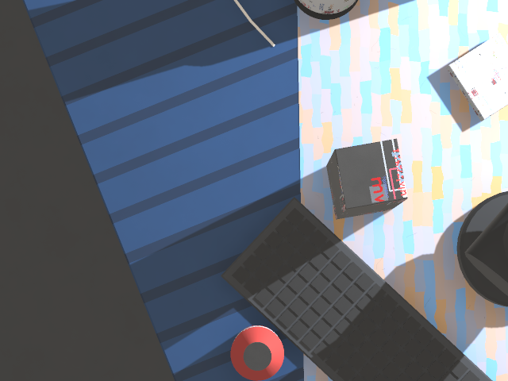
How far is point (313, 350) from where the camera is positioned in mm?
1922

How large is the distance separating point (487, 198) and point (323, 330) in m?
0.256

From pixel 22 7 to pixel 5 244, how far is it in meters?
0.381

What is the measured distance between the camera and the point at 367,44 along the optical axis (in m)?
1.961

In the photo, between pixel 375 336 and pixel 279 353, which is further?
pixel 375 336

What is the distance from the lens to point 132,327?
100.48 inches

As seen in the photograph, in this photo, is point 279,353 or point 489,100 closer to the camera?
point 279,353

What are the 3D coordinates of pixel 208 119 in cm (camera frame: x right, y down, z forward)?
(-5.5, -8.6, 195.6)

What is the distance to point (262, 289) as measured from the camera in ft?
6.314

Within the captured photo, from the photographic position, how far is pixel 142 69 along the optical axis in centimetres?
196.0

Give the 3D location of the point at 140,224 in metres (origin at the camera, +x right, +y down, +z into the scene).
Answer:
(-0.137, 0.041, 1.947)

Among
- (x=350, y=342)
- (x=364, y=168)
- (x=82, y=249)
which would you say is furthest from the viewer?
(x=82, y=249)

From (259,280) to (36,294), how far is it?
2.369 ft

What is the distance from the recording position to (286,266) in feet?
6.320

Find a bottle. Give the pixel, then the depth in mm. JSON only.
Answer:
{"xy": [257, 353], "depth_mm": 1706}

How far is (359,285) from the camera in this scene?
192.5 cm

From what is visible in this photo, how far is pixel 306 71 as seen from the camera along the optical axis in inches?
77.14

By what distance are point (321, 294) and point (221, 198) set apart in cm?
16.7
